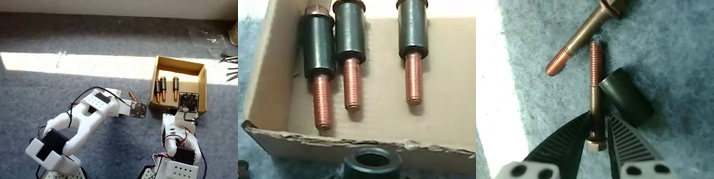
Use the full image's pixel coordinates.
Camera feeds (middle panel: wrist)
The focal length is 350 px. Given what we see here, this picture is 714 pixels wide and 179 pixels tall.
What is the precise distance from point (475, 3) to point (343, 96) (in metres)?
0.116

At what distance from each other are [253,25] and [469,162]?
15.8 centimetres

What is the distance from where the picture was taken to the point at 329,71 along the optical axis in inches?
7.91

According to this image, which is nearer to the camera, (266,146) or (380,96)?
(266,146)

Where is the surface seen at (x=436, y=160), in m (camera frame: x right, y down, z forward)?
(0.038, 0.034, 0.163)

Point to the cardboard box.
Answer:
(402, 152)

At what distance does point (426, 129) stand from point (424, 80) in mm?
32

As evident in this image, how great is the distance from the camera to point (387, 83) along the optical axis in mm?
213

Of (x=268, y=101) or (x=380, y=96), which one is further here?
(x=380, y=96)

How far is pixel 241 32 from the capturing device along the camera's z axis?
0.231 meters

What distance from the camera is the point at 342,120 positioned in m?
0.202

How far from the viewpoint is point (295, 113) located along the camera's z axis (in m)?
0.204

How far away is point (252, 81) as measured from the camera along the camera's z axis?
0.508ft

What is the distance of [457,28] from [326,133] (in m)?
0.112

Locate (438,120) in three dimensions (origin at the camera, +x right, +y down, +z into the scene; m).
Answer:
(0.048, 0.018, 0.202)

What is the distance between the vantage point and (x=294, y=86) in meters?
0.212

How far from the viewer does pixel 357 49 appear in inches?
8.05
